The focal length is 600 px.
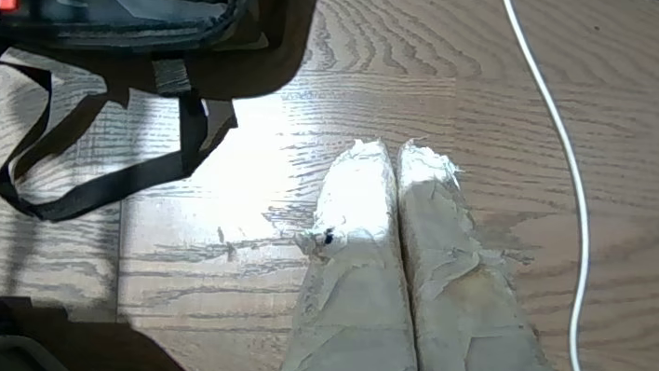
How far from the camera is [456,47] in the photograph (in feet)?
1.90

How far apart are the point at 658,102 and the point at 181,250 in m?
0.48

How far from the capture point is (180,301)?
22.26 inches

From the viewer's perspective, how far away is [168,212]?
1.866ft

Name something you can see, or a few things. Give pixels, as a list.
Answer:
- white cable [561, 131]

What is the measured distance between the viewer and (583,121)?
576 mm

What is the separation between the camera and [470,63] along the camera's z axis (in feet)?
1.89

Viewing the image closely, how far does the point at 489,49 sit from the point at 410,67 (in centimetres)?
7.9

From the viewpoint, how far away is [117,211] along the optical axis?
568mm

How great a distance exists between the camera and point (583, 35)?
0.58 metres

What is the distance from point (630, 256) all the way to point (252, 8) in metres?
0.42

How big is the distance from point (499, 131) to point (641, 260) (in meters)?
0.19

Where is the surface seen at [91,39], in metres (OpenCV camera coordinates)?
(-0.183, -0.112, 0.467)

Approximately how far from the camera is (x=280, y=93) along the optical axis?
0.57m

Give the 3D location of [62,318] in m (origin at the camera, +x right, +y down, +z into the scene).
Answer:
(-0.251, 0.125, 0.564)
